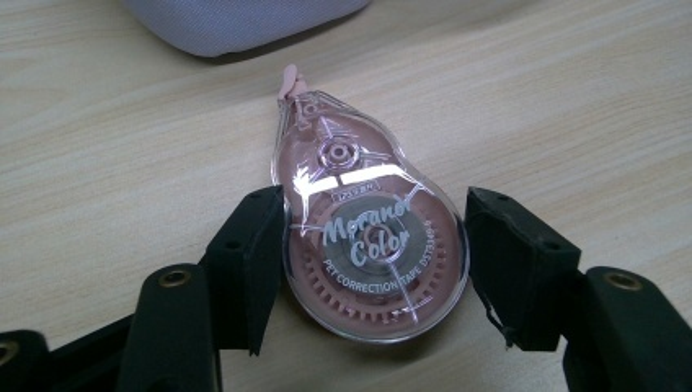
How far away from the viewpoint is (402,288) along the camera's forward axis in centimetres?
8.4

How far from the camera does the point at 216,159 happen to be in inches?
4.79

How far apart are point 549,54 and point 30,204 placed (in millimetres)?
200

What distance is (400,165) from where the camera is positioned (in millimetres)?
95

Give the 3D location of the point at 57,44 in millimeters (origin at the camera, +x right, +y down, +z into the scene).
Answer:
(-118, -62, 143)

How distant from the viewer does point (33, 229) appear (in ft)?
0.359

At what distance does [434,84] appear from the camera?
13.9cm

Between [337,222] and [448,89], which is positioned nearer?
[337,222]

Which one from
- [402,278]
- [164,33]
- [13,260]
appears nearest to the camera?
[402,278]

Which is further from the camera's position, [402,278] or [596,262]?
[596,262]

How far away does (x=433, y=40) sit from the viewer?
0.150 m

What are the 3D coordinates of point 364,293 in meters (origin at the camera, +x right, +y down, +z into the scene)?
(0.004, 0.023, 0.083)

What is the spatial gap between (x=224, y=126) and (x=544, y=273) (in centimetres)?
10.9

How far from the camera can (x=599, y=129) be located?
13.1 cm

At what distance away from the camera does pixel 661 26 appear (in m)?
0.158

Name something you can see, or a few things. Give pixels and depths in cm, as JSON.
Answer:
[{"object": "wooden table", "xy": [573, 98], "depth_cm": 13.8}]

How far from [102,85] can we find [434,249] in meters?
0.137

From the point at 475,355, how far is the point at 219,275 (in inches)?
2.92
